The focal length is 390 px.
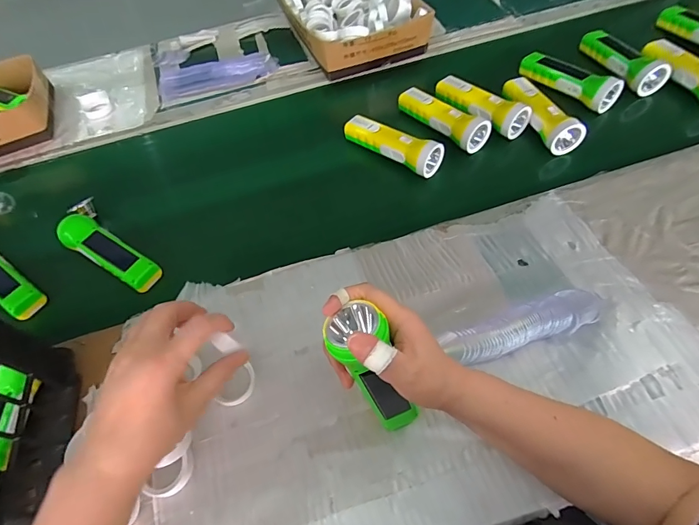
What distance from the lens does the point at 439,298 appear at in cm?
48.4

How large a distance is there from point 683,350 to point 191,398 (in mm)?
498

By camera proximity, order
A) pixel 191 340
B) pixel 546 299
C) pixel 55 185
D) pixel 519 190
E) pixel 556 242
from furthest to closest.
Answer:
pixel 55 185, pixel 519 190, pixel 556 242, pixel 546 299, pixel 191 340

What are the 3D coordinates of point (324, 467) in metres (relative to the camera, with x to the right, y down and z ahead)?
(-0.025, 0.204, 0.392)

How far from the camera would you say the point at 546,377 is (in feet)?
1.404

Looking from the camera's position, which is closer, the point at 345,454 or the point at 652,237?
the point at 345,454

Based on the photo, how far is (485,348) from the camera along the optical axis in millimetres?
451

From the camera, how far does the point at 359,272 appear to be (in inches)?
19.92

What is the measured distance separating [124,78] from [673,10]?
939 mm

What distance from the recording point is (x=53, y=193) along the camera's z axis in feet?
2.354

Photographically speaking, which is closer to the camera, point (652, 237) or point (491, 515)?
point (491, 515)

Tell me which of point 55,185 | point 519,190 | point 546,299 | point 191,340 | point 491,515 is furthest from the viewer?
point 55,185

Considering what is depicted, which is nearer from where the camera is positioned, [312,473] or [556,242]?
[312,473]

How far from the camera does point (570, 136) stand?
0.562 meters

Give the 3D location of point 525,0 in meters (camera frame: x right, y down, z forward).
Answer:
(0.325, -0.484, 0.735)

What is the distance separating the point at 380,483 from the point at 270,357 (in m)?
0.176

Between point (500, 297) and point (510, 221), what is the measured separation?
0.119 m

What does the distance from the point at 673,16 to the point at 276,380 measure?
80.7 cm

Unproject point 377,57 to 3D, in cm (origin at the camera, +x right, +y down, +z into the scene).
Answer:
(4.7, -34.9, 67.1)

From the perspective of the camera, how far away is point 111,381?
286mm

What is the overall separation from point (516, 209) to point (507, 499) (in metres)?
0.351

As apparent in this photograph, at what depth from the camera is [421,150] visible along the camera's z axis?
564 millimetres

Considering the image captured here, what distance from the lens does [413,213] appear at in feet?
2.050
